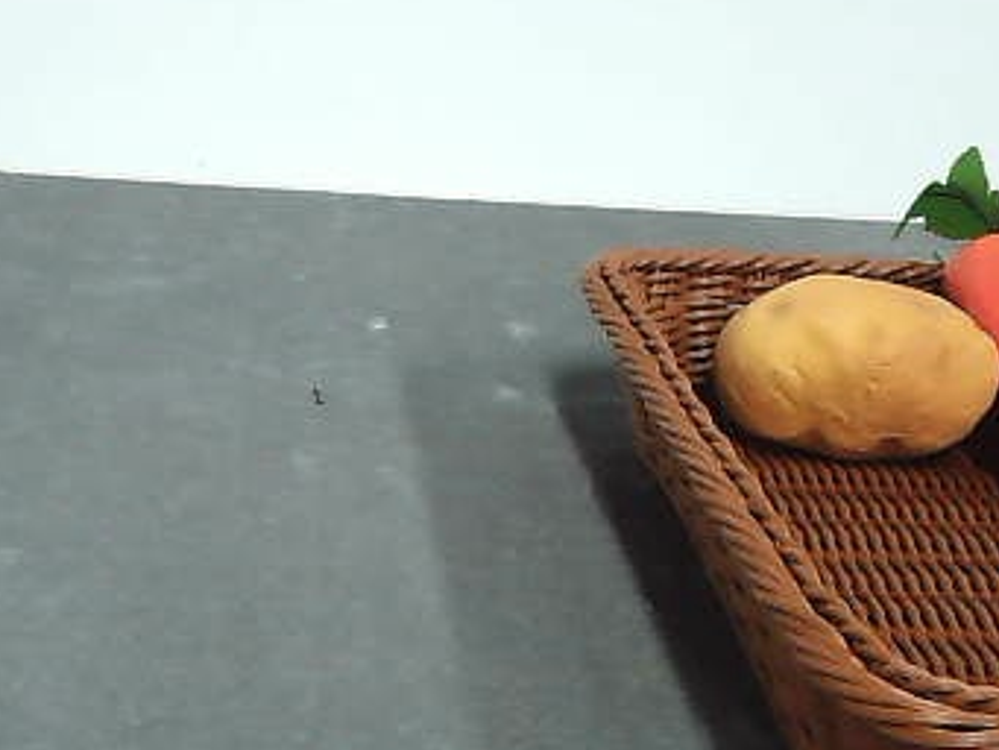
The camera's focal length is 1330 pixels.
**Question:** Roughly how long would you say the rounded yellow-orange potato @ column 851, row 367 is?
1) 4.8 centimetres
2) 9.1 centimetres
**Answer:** 2)

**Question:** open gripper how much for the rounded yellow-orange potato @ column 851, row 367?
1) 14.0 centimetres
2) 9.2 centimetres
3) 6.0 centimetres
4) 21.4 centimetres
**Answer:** 3)

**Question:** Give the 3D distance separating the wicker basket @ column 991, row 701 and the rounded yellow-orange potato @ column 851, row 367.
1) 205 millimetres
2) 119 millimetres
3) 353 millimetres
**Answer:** 1)

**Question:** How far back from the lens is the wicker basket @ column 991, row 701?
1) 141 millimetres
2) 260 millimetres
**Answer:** 2)

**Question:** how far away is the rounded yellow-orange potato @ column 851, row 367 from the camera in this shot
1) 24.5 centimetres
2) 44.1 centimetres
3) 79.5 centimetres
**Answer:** 2)

